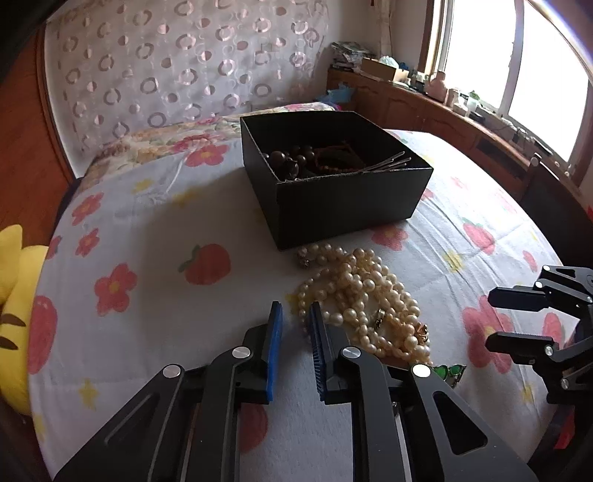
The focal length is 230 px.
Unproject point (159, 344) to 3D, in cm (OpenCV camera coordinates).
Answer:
(-8.2, 5.5, 11.1)

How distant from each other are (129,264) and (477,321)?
10.77 inches

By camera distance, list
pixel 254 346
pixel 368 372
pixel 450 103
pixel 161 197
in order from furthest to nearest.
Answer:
pixel 450 103, pixel 161 197, pixel 254 346, pixel 368 372

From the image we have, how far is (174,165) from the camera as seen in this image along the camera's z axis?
231mm

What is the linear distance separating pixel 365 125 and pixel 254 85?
6.293 ft

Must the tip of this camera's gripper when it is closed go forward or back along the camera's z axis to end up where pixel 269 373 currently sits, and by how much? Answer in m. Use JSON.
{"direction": "back", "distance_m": 0.058}

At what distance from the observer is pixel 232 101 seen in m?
1.59

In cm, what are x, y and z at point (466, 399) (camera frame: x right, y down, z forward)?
(10.9, 9.5, 9.2)

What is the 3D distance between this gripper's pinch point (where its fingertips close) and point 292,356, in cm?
2.7

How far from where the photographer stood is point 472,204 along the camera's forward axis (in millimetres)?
227

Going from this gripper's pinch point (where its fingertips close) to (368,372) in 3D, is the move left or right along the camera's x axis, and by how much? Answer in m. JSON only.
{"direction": "right", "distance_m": 0.024}

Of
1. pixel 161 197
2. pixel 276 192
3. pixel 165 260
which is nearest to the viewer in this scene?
pixel 276 192

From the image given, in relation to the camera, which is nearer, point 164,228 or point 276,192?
point 276,192

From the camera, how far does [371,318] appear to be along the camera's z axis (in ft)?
0.40

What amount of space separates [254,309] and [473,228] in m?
0.24

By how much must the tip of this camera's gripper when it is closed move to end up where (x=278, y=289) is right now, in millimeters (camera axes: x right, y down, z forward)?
(-11, -11, 11)

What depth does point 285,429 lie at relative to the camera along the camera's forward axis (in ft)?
0.29

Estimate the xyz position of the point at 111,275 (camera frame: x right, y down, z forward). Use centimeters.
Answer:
(-14.7, 1.9, 13.6)

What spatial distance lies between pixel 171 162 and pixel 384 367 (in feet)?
0.96

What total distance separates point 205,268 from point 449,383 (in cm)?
17.9

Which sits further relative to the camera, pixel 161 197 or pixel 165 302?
pixel 161 197

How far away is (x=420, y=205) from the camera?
209 mm

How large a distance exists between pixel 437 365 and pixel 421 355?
28mm

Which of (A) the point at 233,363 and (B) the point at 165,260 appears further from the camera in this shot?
(B) the point at 165,260

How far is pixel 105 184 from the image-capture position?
215 mm

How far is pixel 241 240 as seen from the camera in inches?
6.50

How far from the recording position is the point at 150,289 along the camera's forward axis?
13.3cm
